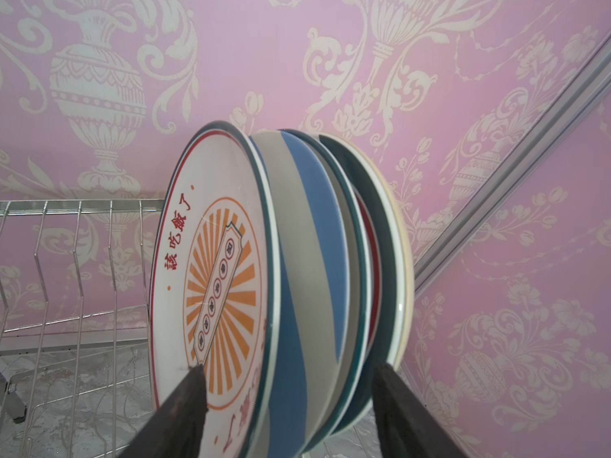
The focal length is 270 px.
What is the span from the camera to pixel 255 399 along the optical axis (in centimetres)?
10.7

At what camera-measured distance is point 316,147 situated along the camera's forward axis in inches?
6.24

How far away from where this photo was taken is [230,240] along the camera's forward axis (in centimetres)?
17.3

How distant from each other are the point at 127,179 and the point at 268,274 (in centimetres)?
29.9

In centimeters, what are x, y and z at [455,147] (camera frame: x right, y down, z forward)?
(23.2, -12.0, 44.3)

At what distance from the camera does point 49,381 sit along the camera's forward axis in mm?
393

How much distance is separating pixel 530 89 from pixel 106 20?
0.525m

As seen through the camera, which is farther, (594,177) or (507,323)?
(507,323)

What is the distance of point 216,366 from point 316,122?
279 millimetres

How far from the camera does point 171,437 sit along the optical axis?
0.216 ft

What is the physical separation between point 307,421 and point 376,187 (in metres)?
0.110

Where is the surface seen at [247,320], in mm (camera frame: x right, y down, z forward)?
(-32, 47, 150)

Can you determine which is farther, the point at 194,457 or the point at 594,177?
the point at 594,177

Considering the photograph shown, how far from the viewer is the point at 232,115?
309mm

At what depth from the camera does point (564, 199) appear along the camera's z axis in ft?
1.470

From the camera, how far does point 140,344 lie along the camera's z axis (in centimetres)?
47.2

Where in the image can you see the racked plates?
(302, 260)

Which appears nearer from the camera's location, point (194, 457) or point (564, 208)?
point (194, 457)
